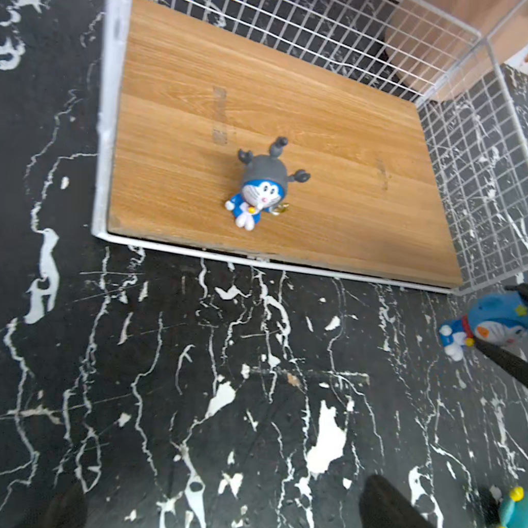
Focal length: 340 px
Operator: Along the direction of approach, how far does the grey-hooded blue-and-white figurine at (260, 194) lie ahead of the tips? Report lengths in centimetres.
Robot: Approx. 14.0 centimetres.
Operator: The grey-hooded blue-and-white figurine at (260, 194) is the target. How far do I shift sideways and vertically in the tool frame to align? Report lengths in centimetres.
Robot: 2.1 centimetres to the right, 4.9 centimetres up.
